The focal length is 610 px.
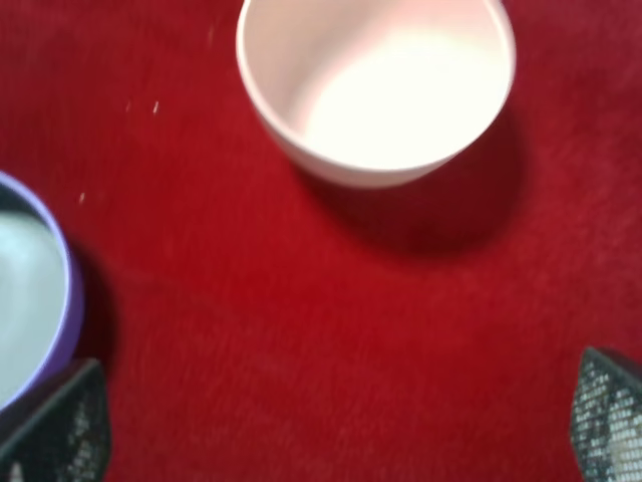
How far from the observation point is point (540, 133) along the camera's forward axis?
398mm

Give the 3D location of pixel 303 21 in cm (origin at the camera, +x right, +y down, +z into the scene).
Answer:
(-1.2, -13.1, 36.4)

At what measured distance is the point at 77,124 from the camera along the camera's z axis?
368 millimetres

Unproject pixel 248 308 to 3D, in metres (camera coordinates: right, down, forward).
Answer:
(-0.042, 0.037, 0.344)

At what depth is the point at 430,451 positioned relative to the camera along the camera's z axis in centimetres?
32.9

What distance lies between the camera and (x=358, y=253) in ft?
1.182

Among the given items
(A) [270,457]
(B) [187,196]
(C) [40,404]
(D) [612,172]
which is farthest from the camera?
(D) [612,172]

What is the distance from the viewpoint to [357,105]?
15.16 inches

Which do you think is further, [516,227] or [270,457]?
[516,227]

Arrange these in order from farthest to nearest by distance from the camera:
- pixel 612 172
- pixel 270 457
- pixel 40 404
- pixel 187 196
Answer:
pixel 612 172
pixel 187 196
pixel 270 457
pixel 40 404

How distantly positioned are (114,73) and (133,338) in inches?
6.52

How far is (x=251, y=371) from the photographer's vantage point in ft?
1.093

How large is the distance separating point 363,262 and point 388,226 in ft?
0.091

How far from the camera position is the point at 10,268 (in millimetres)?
336

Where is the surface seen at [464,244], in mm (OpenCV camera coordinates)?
(85, 1, 369)

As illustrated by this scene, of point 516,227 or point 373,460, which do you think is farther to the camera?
point 516,227

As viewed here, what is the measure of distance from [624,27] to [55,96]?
0.382 m

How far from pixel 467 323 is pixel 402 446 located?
0.078 metres

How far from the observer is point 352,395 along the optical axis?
33.4 cm

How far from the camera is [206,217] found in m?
0.358

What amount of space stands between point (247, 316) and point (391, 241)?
96mm

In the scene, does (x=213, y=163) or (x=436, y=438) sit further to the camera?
(x=213, y=163)

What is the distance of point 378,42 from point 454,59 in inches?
2.00
